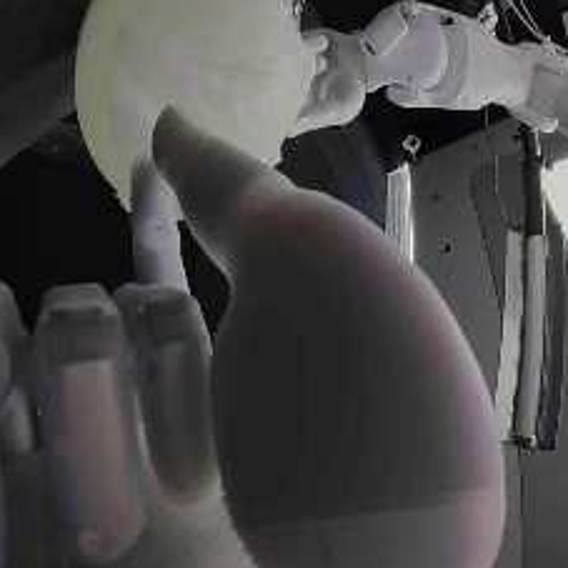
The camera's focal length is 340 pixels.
Question: depth of the spot at pixel x=386, y=116 relative to the spot at pixel x=494, y=276, how much more
Tell me briefly.
Answer: 0.86 m, approximately.

Question: From the spot at pixel x=349, y=183, how far is the spot at pixel x=494, y=276? Answer in a sentence.
Answer: My estimate is 0.95 m.

Question: For this image, determine the depth of the spot at pixel x=21, y=136. Answer in a sentence.
Answer: The camera is 0.26 m from the spot at pixel x=21, y=136.

Question: Need to know how much deeper the spot at pixel x=464, y=201 is than the spot at pixel x=516, y=314. Tell me briefly.
Answer: Around 1.44 m deeper.

Question: How far back from the lens is the spot at pixel x=361, y=153? Answer in a sentence.
Answer: The camera is 2.39 m from the spot at pixel x=361, y=153.

